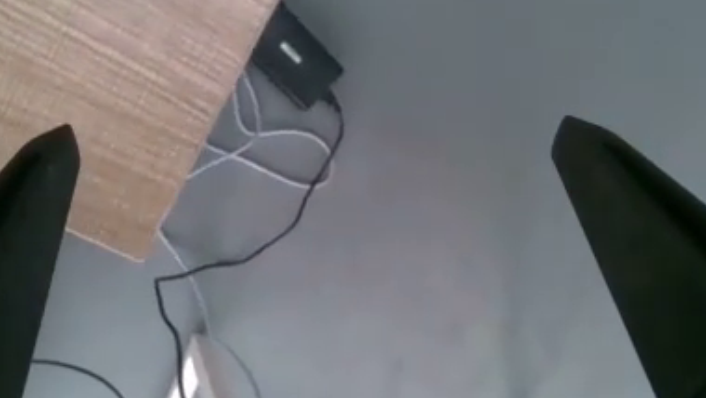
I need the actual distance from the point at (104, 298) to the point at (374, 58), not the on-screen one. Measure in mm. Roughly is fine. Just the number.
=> 607
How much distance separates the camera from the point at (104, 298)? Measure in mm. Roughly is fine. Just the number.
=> 958
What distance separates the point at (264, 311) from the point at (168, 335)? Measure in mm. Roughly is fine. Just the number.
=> 169
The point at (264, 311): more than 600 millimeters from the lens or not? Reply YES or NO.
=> YES
